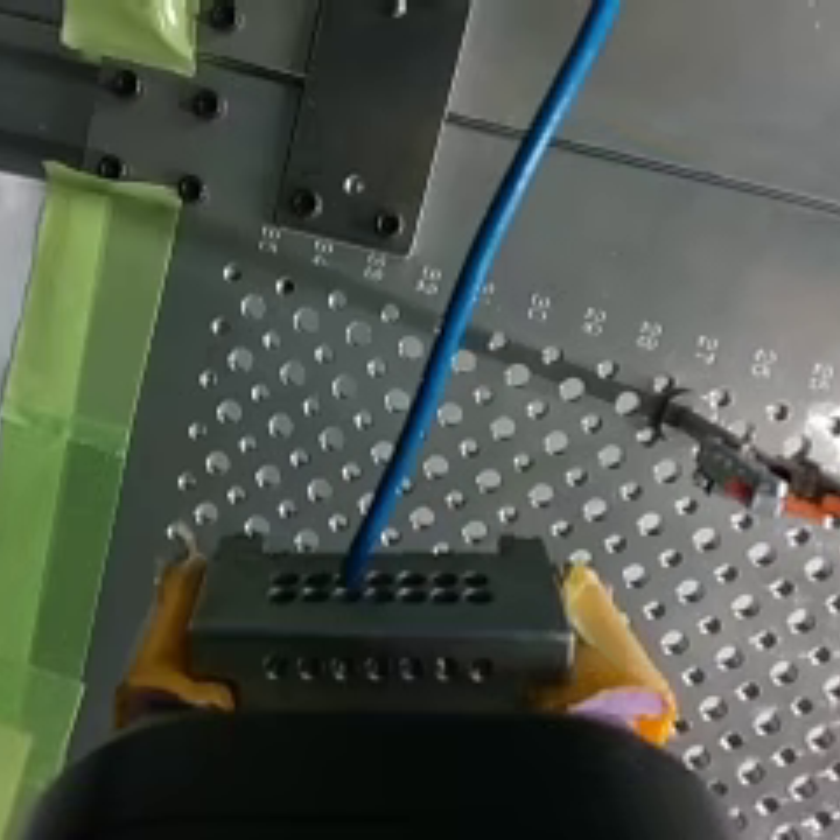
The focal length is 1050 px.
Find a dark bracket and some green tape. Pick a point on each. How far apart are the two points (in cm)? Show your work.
Dark bracket: pixel (390, 43), depth ≈ 36.3 cm
Green tape: pixel (145, 43), depth ≈ 37.4 cm
Offset across the image ≈ 8.6 cm
Depth offset = 37.4 - 36.3 = 1.1 cm
Distance = sqrt(offset across the image^2 + depth offset^2) = sqrt(8.6^2 + 1.1^2) = 8.7 cm
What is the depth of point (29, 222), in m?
0.391
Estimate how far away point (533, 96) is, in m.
0.364
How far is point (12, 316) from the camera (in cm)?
39.8
